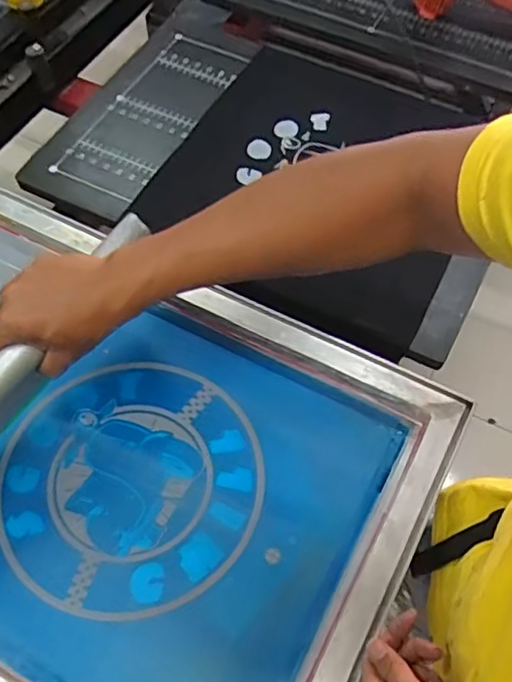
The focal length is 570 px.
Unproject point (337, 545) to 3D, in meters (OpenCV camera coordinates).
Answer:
(0.077, 0.198, 0.523)

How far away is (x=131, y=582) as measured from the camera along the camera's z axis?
0.499 meters

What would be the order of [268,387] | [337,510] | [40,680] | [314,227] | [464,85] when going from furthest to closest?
[464,85], [268,387], [337,510], [40,680], [314,227]

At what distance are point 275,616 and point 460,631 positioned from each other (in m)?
0.160

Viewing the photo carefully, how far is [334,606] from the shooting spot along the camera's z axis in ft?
1.602

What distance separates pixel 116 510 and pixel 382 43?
2.682 ft

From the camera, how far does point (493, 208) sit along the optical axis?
0.323 m

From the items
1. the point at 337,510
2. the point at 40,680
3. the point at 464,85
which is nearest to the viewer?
the point at 40,680

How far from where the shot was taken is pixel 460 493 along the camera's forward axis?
21.70 inches

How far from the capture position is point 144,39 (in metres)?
1.005

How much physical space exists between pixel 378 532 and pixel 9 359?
36.7 centimetres

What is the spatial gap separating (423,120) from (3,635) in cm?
90.5

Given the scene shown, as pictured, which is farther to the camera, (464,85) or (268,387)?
(464,85)

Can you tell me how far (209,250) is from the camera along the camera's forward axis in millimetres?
424

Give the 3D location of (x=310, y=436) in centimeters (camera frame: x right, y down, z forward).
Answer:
(5.7, 10.4, 59.1)

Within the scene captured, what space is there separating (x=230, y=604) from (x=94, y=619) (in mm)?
123

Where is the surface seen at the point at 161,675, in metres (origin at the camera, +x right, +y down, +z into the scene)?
(-0.082, 0.292, 0.457)

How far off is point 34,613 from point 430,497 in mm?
382

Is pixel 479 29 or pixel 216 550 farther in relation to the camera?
pixel 479 29

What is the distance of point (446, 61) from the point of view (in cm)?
95.5

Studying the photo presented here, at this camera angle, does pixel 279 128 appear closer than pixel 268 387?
No

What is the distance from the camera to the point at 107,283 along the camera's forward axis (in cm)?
44.2

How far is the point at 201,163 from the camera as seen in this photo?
32.73 inches
